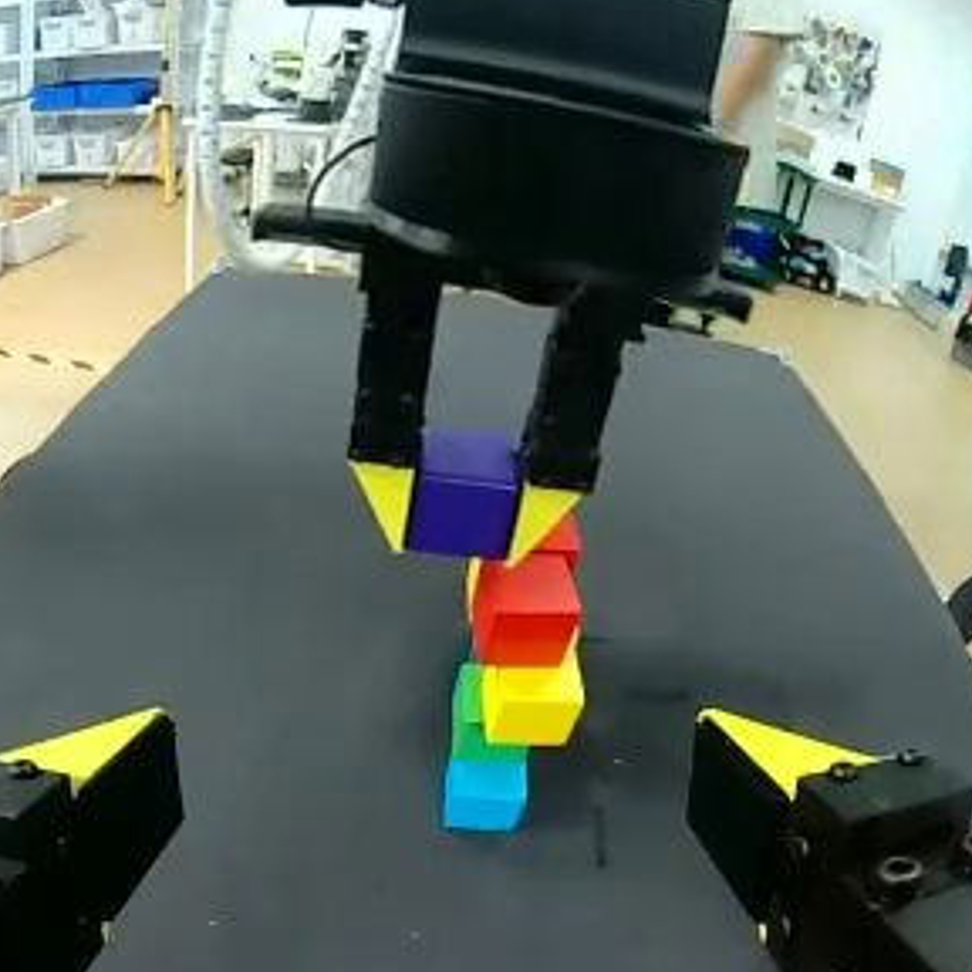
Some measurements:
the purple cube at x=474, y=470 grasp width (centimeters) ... 3.1
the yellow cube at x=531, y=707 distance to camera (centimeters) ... 24.1
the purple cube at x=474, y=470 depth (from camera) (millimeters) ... 219
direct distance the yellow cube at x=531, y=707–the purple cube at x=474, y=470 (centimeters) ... 8.8
